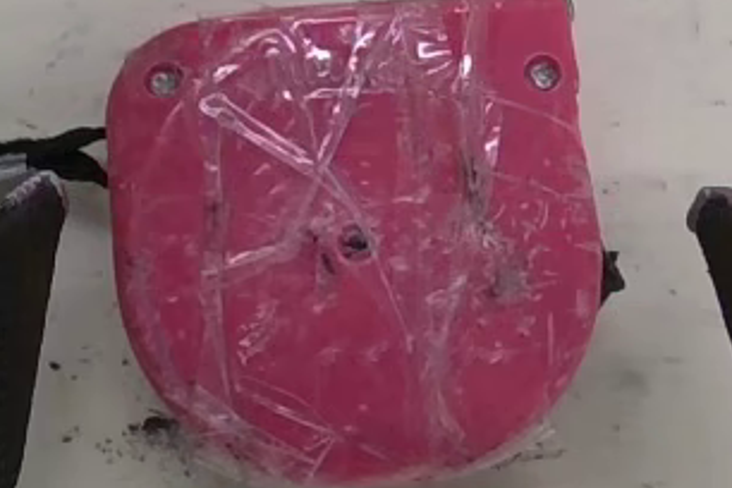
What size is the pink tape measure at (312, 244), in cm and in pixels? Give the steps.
Real size ≈ 5.2 cm
Endpoints: (115, 271), (594, 208)
Size in pixels = √((594 − 115)² + (271 − 208)²) = 483 px
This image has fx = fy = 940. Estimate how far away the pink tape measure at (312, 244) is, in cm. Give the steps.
Distance = focal length × real size ÷ size in pixels = 940 × 5.2 ÷ 483 = 10.1 cm
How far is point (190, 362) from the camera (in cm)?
9.7
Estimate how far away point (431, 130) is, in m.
0.103
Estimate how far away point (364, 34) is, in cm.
10.6
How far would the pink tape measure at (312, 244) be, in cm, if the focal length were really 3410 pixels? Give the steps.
Distance = focal length × real size ÷ size in pixels = 3410 × 5.2 ÷ 483 = 36.7 cm
